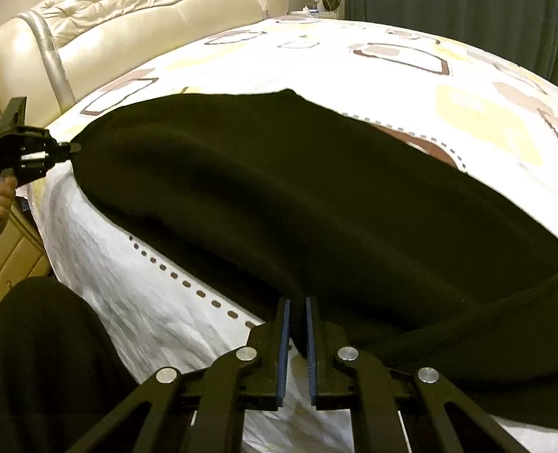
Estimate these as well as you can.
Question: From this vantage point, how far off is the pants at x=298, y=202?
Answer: Depth: 15.1 centimeters.

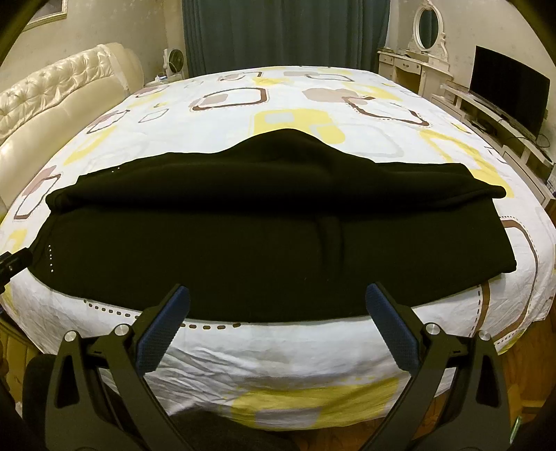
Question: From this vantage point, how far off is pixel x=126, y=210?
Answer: Depth: 23.8 centimeters.

